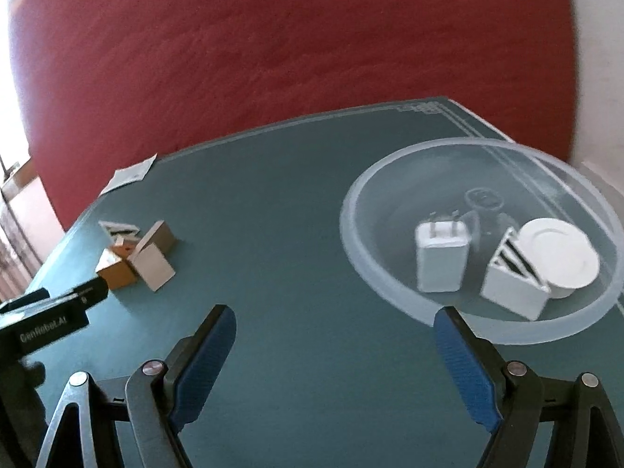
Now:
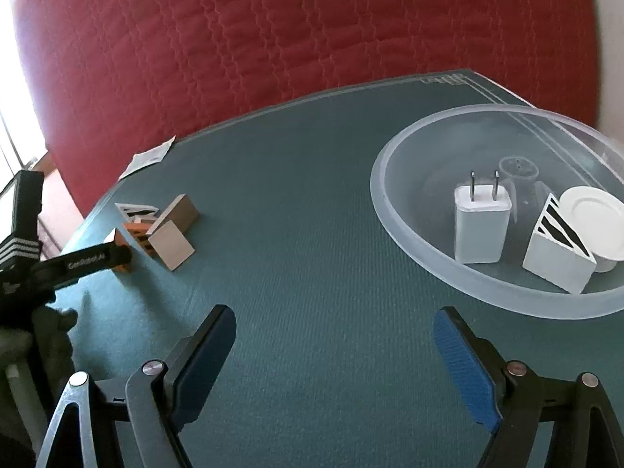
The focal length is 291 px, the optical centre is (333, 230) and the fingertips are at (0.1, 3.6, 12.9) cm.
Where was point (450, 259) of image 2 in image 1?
[410, 290]
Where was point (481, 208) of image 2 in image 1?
[440, 244]
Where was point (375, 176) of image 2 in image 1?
[346, 208]
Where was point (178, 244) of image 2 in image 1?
[159, 265]
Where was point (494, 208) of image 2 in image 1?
[452, 244]
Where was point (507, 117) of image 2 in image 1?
[478, 149]
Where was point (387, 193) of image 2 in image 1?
[355, 225]
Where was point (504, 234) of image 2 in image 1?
[464, 266]
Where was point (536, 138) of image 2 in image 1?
[504, 169]
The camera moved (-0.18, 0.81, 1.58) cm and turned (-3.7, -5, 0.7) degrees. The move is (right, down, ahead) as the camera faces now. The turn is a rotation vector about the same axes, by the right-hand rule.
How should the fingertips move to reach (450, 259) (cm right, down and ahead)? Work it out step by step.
In image 1: (410, 290)
Lens distortion: too large to triangulate
Depth ≈ 12.1 cm
Right of the camera ≈ 5.2 cm
Down from the camera ≈ 1.3 cm
From the fingertips = (right, down, depth) - fingertips = (5.2, 1.3, 12.1) - (0.1, 3.6, 12.9) = (5.1, -2.3, -0.8) cm
Is that point where the fingertips would close? no
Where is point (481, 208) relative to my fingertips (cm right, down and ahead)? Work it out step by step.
In image 1: (440, 244)
Lens distortion: too large to triangulate
Depth ≈ 13.3 cm
Right of the camera ≈ 7.5 cm
Down from the camera ≈ -1.1 cm
From the fingertips = (right, down, depth) - fingertips = (7.5, -1.1, 13.3) - (0.1, 3.6, 12.9) = (7.4, -4.7, 0.4) cm
Is that point where the fingertips would close? no
